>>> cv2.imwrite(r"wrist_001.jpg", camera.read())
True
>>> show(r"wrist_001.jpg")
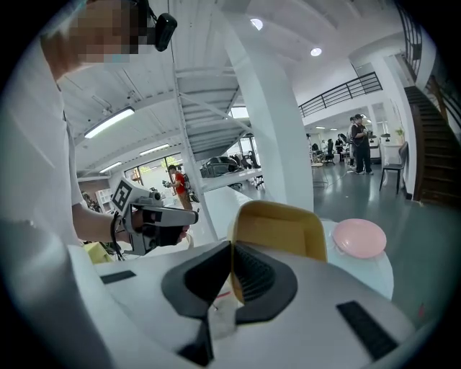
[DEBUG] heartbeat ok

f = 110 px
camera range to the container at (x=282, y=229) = 14.9 cm.
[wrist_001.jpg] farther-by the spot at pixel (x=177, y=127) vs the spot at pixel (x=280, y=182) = 261.5 cm.
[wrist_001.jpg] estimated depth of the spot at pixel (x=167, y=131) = 322.4 cm.
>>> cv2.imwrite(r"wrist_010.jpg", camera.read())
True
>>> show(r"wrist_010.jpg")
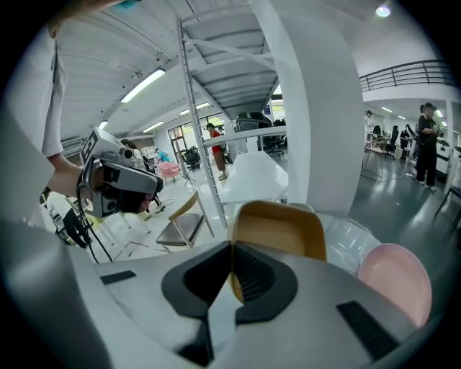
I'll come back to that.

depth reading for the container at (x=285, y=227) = 15.0 cm.
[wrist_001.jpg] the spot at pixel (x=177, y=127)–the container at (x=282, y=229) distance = 415.0 cm.
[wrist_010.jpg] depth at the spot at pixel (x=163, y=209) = 200.4 cm.
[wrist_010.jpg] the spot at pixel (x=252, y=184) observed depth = 93.3 cm.
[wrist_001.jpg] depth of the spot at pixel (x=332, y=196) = 157.7 cm.
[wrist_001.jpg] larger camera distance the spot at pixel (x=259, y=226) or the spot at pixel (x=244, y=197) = The spot at pixel (x=244, y=197).
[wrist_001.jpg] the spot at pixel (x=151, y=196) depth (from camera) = 21.0 cm.
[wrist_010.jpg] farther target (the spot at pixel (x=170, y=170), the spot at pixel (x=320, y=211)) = The spot at pixel (x=170, y=170).
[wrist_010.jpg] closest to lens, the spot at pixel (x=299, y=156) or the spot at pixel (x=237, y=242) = The spot at pixel (x=237, y=242).
